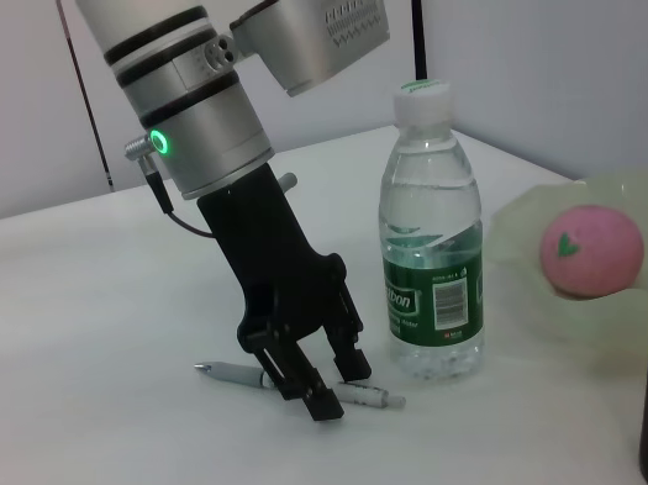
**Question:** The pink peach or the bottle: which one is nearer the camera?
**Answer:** The bottle.

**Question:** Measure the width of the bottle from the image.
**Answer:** 0.058 m.

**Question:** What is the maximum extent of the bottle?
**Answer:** 0.178 m.

